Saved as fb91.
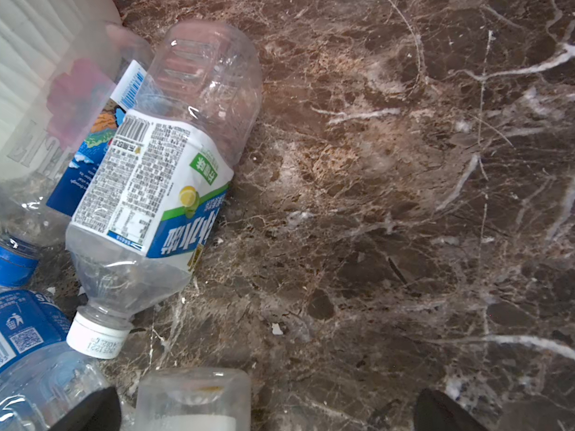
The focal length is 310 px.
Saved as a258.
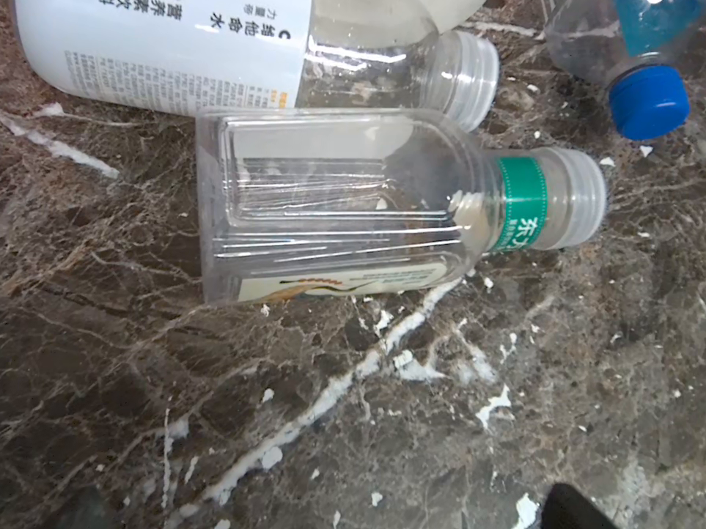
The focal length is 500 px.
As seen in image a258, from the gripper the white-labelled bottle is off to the left.
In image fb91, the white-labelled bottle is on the left.
